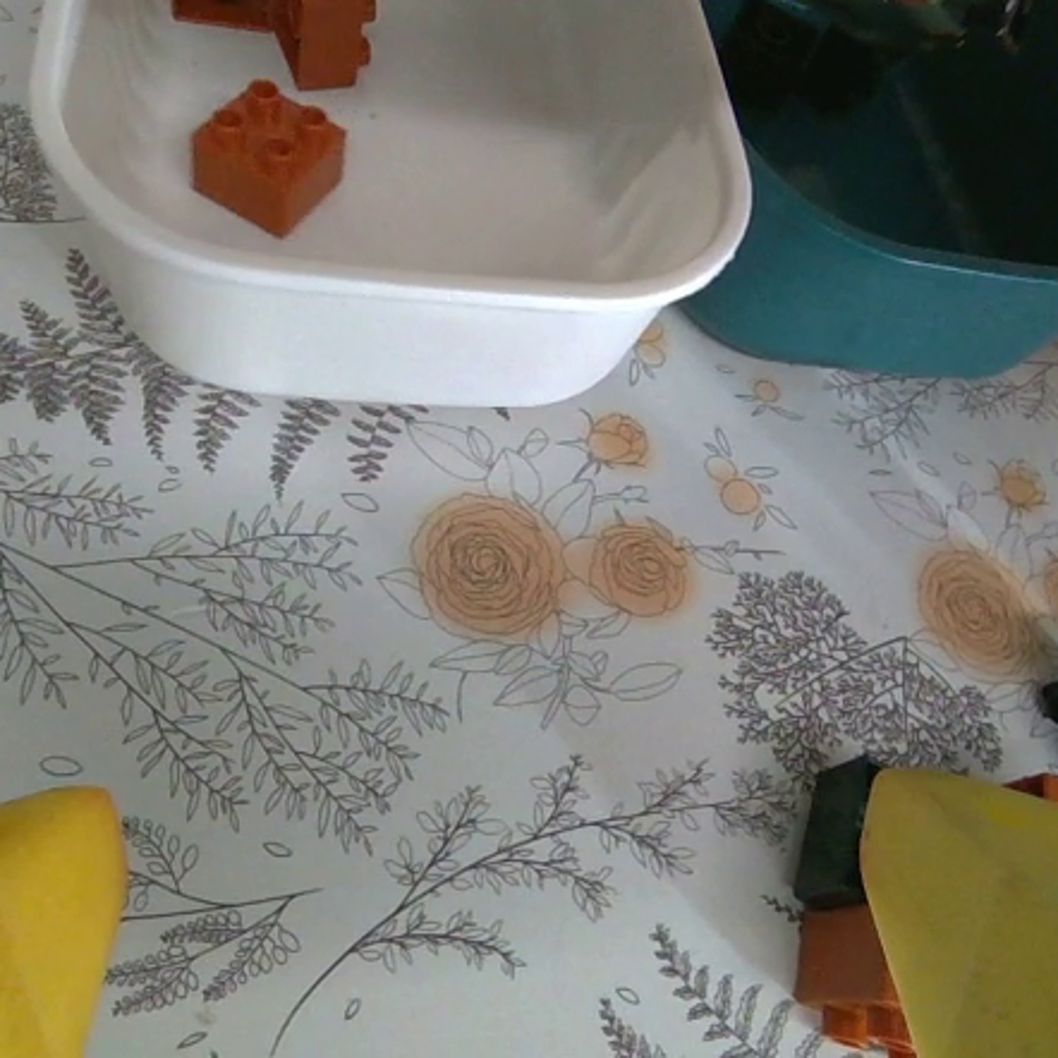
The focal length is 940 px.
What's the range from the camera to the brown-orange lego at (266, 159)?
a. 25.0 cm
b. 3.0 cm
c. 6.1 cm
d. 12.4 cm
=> a.
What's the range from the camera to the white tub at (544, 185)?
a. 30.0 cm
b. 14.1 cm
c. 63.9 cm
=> a.
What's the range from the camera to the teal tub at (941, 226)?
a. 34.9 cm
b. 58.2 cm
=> a.
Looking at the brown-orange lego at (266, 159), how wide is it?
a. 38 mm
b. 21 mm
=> a.
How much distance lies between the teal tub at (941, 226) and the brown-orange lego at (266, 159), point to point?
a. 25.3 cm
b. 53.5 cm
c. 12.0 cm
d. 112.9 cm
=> a.
